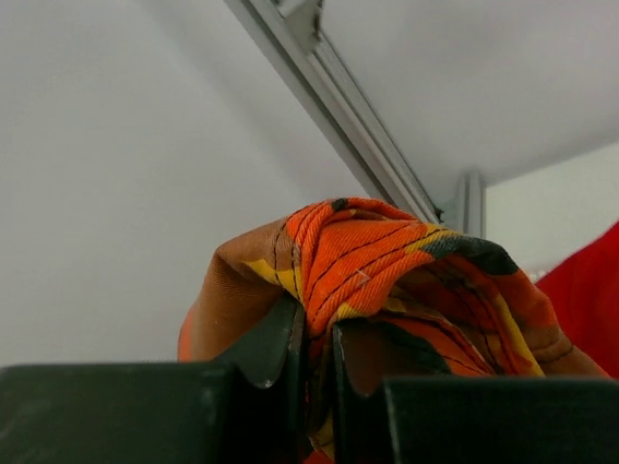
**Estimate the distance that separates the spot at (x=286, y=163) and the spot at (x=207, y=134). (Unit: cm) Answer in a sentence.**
I'd say 11 cm.

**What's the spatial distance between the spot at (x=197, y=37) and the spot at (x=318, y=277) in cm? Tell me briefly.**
45 cm or so.

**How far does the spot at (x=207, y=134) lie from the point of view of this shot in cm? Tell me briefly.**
Roughly 45 cm.

